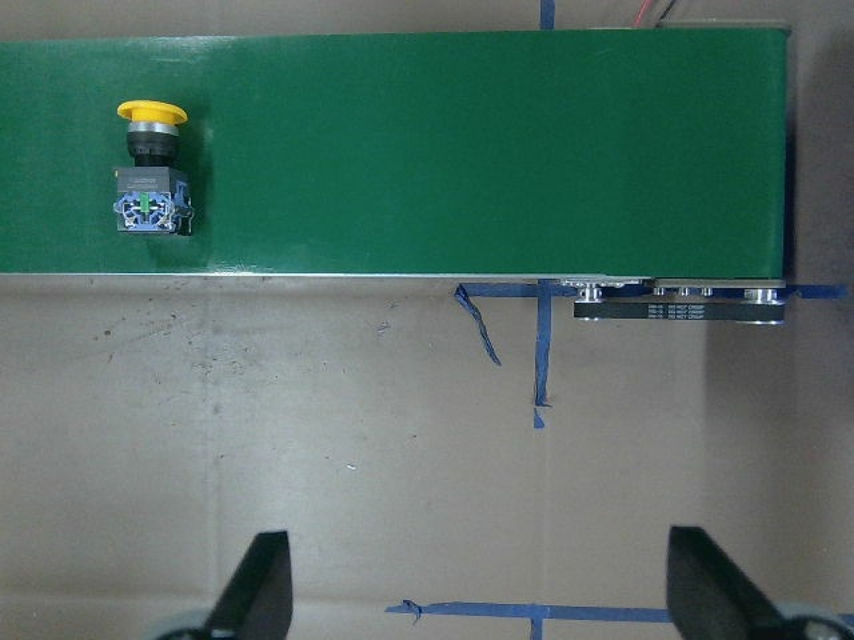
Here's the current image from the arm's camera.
the yellow mushroom-capped push-button at x=135, y=110 from fingertips, gripper axes	left: 7.5 inches, then up: 6.5 inches, then forward: 9.0 inches
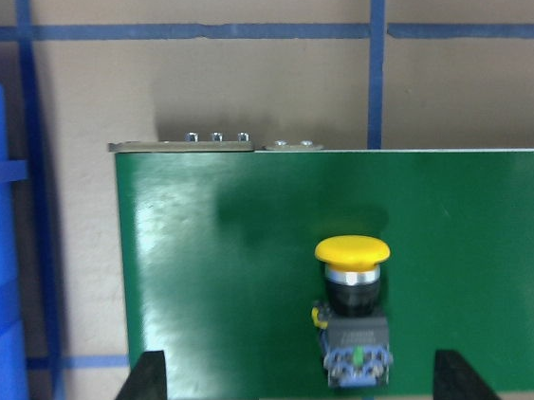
the yellow mushroom-capped push-button at x=346, y=252 from fingertips, gripper axes	right: 1.3 inches, then up: 0.7 inches, then forward: 3.8 inches
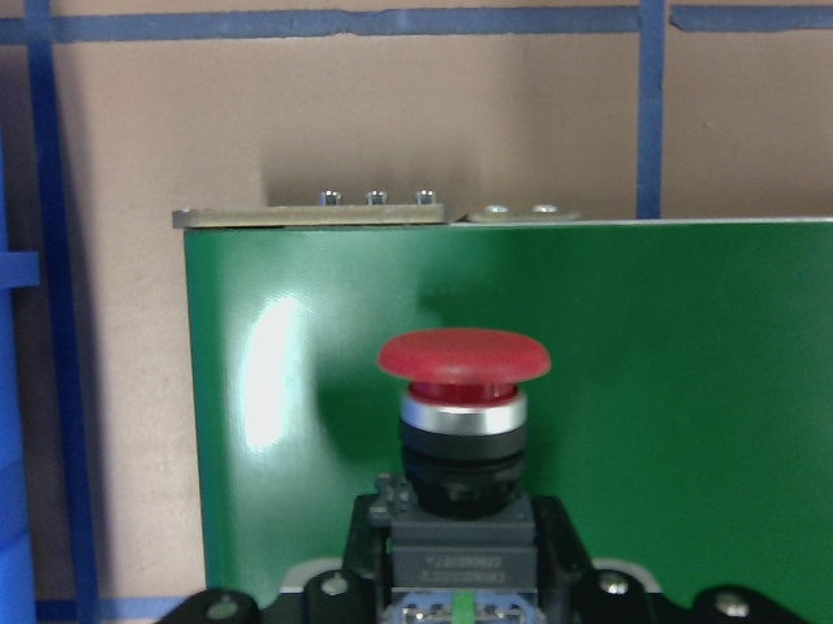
the red mushroom-capped push-button at x=452, y=364 from fingertips, gripper axes	left: 0.2 inches, then up: 1.9 inches, then back: 0.7 inches
